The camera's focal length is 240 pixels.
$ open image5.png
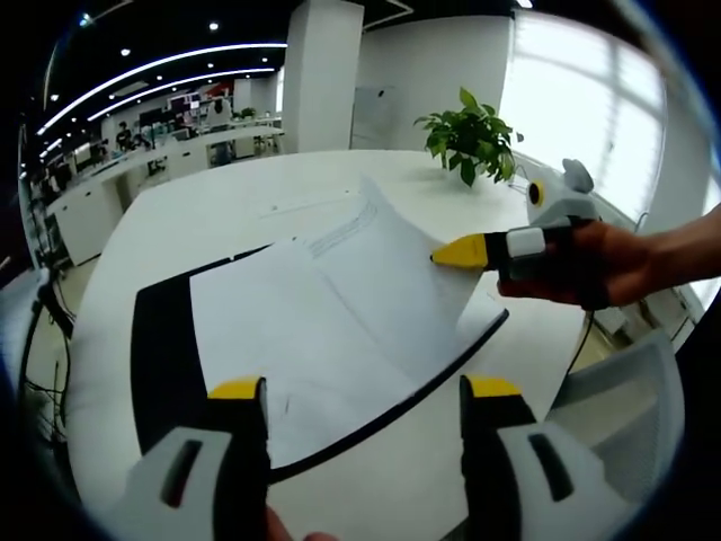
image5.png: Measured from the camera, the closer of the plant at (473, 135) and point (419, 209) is point (419, 209).
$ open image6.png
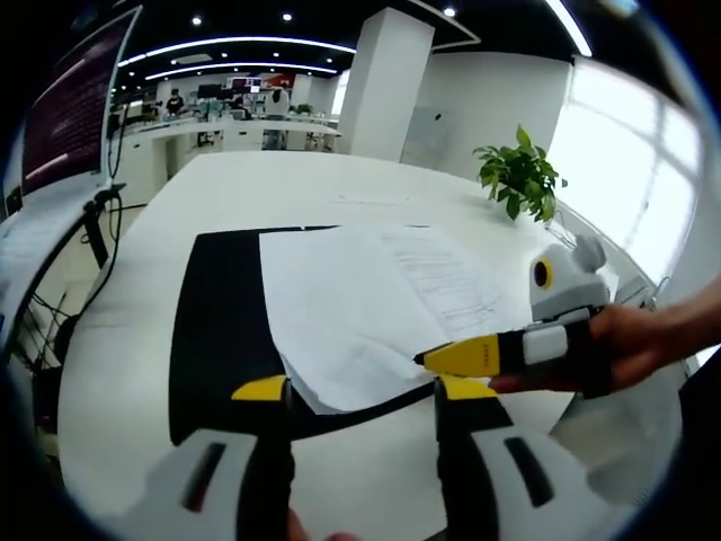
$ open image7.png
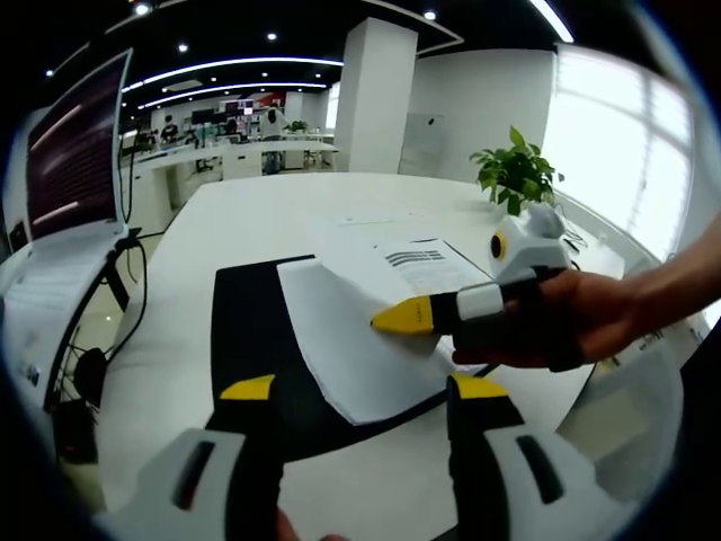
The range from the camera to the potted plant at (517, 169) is 73 centimetres.
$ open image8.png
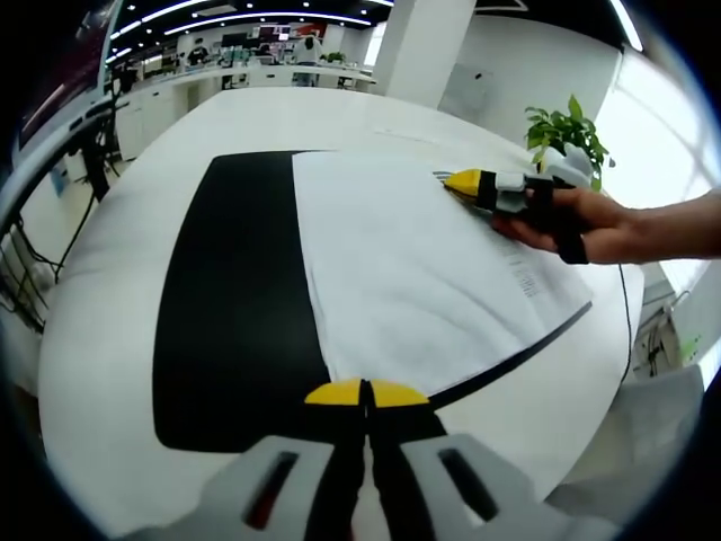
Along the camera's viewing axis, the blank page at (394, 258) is 19 centimetres out.
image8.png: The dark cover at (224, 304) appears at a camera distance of 13 centimetres.
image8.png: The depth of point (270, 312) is 14 centimetres.
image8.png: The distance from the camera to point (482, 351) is 14 centimetres.
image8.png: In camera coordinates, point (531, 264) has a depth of 22 centimetres.
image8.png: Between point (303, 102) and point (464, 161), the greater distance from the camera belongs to point (303, 102).
